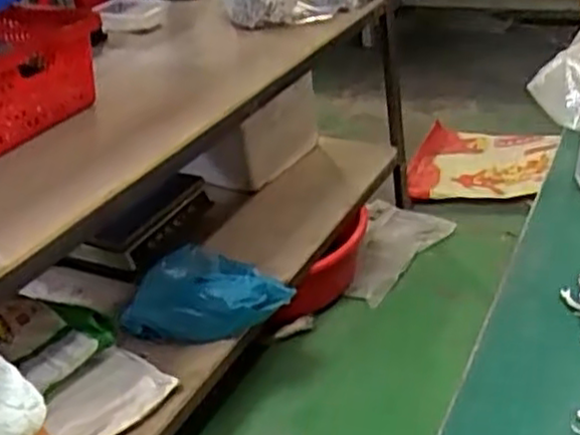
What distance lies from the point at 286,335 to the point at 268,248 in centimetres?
19.5

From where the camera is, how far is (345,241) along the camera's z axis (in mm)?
1499

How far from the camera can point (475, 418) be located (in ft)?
1.25

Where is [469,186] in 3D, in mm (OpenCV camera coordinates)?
(472, -82, 1887)

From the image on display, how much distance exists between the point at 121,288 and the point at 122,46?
0.52 metres

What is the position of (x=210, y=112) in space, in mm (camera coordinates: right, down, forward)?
(-130, -173, 1194)

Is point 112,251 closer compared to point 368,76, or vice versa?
point 112,251

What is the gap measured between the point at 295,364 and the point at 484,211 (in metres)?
0.66

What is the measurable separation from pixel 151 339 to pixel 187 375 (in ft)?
0.46

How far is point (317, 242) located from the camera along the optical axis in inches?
58.33

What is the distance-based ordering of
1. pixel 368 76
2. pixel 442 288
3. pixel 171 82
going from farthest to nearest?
pixel 368 76 → pixel 442 288 → pixel 171 82

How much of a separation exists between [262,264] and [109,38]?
0.61 meters

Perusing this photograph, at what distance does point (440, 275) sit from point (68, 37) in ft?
3.11

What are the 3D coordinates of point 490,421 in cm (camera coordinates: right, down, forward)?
(10.5, 10.7, 37.8)

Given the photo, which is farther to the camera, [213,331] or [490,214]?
[490,214]

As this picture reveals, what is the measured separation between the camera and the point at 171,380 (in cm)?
117.3

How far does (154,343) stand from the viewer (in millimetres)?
1287

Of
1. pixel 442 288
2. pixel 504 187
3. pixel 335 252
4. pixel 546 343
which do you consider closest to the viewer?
pixel 546 343

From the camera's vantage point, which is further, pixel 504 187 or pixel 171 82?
pixel 504 187

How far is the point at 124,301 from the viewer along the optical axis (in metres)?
1.44

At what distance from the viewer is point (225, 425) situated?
134.6 centimetres

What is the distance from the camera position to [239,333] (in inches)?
48.64

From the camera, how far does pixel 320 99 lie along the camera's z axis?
2624 mm
